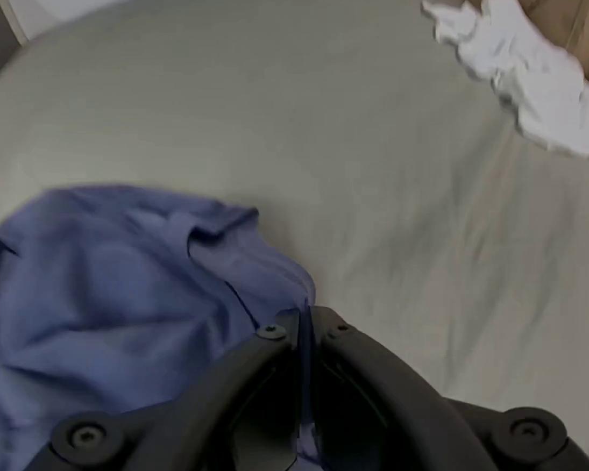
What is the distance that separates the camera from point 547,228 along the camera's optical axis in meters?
0.202

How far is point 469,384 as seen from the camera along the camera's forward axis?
16.5 cm

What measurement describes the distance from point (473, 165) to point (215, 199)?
22.7 centimetres

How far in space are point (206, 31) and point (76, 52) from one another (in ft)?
1.146

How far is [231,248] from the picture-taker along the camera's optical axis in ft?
0.713

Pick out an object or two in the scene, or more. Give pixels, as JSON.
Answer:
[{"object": "fabric", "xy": [306, 322]}]

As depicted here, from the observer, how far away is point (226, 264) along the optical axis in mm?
212

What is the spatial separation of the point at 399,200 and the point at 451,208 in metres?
0.043

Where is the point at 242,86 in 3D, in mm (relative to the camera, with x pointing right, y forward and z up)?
(-63, 323, 170)

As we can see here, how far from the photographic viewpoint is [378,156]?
25.5 centimetres

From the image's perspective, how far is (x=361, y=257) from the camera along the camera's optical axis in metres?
0.215

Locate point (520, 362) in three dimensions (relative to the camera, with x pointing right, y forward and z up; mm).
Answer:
(151, 163, -95)

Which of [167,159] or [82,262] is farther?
[167,159]

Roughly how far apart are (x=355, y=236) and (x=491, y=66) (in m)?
0.293

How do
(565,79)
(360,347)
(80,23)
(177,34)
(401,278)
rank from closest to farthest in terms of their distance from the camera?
(360,347) → (401,278) → (565,79) → (177,34) → (80,23)

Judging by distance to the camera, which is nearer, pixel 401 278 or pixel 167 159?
pixel 401 278

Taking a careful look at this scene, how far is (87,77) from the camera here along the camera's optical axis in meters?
0.398

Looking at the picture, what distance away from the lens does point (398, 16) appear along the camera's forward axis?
15.40 inches
